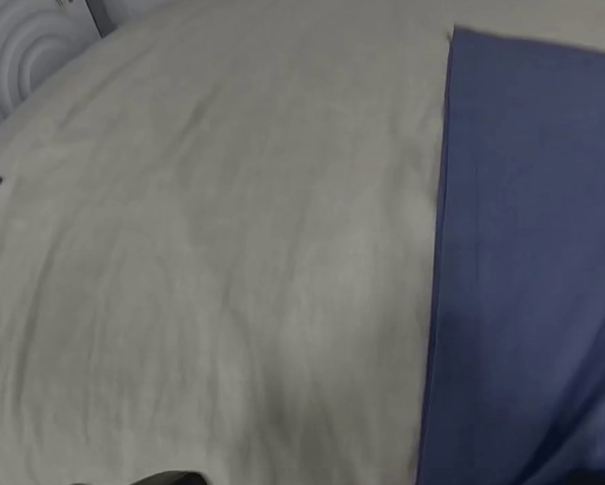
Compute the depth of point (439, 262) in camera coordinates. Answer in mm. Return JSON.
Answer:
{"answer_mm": 193}
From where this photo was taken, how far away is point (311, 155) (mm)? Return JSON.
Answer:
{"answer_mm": 280}
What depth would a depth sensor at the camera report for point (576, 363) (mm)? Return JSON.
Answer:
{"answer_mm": 136}
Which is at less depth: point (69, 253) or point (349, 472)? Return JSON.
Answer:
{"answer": "point (349, 472)"}
